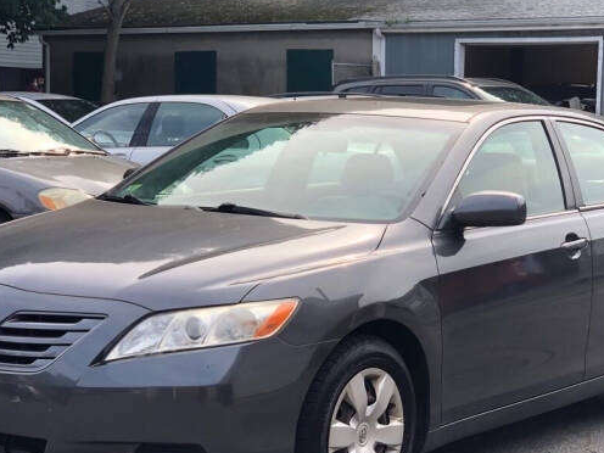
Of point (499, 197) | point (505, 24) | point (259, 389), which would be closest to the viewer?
point (259, 389)

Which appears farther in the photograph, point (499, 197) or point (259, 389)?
point (499, 197)

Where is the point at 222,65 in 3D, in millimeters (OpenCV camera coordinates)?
(-1693, -3424, 29853)

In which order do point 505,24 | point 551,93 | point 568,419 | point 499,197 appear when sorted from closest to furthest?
point 499,197, point 568,419, point 505,24, point 551,93

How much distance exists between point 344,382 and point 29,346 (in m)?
1.06

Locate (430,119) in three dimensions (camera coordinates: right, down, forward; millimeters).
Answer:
(547, -454, 5980)

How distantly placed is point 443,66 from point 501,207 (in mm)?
21951

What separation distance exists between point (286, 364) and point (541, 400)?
1.68 meters

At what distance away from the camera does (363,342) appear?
4.89 m

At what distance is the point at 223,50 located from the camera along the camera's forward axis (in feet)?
97.8

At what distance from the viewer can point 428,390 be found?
17.0 feet

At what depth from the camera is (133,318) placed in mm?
4496

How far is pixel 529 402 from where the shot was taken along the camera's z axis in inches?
227

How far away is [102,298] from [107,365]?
25 centimetres

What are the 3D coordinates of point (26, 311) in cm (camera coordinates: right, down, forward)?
(-91, 28, 460)

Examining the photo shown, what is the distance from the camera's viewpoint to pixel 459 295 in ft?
17.4

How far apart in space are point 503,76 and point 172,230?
2861 cm

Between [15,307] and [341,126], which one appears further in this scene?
[341,126]

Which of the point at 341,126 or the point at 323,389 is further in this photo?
the point at 341,126

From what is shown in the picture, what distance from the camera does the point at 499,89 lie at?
17945 mm

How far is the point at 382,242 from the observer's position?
5147 mm

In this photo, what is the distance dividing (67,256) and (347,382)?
1.07 meters

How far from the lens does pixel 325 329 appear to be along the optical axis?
4.70 m
